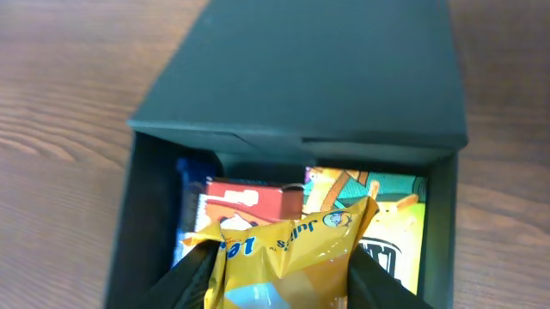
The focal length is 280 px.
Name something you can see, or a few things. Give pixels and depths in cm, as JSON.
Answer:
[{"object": "lid", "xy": [318, 69], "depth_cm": 17.1}]

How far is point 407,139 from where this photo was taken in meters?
0.14

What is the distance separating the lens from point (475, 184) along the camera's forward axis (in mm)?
192

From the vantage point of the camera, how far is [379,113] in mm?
146

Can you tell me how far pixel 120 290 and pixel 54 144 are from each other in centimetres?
23.2

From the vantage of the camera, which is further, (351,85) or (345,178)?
(345,178)

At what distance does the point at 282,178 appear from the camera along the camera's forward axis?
9.07 inches

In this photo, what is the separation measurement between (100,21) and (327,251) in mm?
387

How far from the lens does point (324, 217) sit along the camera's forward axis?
88 mm

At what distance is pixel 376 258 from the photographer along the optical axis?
0.17 m

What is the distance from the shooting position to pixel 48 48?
35.5 cm

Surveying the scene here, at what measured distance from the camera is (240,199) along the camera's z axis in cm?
19.3

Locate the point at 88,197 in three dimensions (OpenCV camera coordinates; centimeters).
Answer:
(-19.6, 4.8, 29.5)

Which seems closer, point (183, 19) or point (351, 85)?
point (351, 85)

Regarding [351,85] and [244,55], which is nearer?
[351,85]

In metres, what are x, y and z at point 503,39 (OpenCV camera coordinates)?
(0.167, -0.083, 0.200)

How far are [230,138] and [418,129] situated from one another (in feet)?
0.35

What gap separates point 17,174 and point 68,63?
0.15 m
